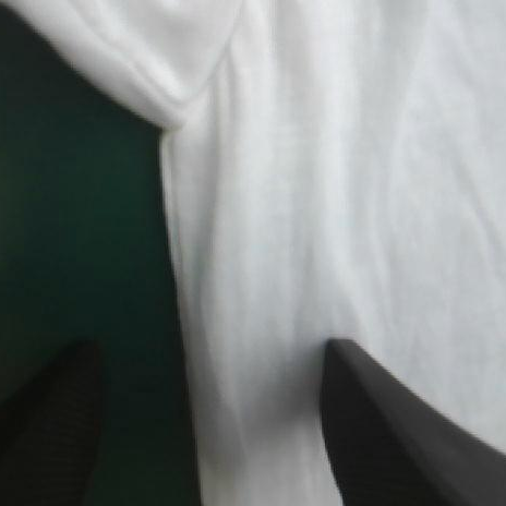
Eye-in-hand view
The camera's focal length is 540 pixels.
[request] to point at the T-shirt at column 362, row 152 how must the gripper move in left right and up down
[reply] 3.0 cm to the right, 4.8 cm up.
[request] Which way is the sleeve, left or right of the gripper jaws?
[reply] Left.
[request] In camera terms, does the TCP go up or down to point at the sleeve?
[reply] Up.
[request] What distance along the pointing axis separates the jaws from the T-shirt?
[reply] 1.0 cm.
